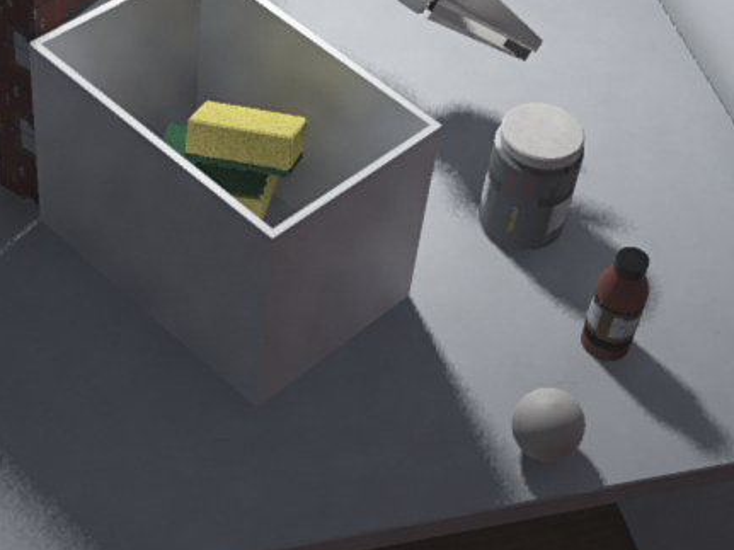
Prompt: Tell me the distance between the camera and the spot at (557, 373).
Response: About 147 centimeters

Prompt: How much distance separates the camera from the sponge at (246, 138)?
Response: About 136 centimeters

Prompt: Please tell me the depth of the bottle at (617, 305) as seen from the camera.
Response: About 143 centimeters

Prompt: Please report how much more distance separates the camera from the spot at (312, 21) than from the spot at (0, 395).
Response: About 38 centimeters

